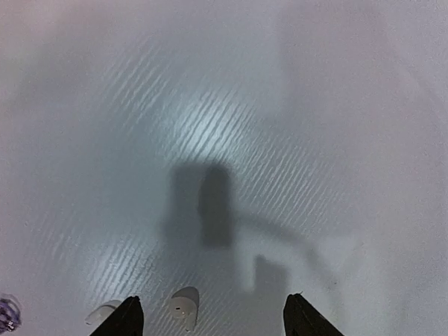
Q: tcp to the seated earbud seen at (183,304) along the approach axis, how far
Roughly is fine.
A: approx. 5 cm
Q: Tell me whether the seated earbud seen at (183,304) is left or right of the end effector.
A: left
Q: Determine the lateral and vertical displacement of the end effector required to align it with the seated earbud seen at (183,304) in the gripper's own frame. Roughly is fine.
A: 2 cm left, 6 cm down
